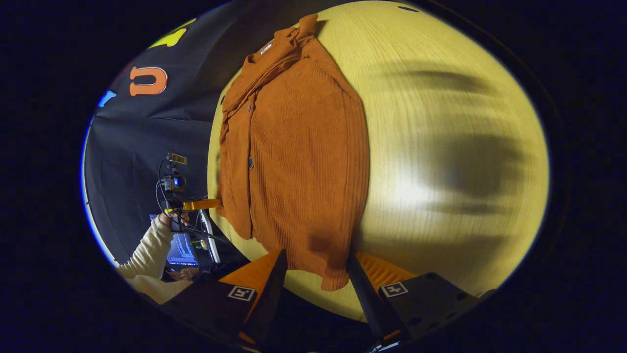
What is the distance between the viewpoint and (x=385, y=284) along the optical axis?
6.6cm

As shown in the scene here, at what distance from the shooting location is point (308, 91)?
0.531ft

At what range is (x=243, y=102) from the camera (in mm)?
299

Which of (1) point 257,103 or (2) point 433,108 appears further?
(1) point 257,103

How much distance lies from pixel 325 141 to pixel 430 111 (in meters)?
0.101

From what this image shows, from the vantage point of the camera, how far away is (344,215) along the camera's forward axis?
0.129 metres

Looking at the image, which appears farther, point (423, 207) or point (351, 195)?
point (351, 195)

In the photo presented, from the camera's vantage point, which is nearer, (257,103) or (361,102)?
(361,102)

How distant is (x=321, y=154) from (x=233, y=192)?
0.258 m

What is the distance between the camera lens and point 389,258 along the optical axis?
0.344ft

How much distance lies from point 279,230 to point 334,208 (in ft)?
0.293

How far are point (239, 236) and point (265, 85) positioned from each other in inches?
14.34

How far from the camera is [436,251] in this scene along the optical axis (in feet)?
0.258

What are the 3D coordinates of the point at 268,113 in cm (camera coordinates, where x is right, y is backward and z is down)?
(-7.3, -22.2, -12.1)

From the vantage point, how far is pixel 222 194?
1.293ft

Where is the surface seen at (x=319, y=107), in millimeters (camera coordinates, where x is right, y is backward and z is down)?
(5, -150, -88)

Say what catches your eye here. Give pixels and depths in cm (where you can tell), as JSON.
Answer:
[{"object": "lit screen", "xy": [180, 247]}, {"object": "garment", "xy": [299, 151], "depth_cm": 17.1}, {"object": "cream sleeve", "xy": [151, 245]}]

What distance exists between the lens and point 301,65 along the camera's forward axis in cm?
17.3
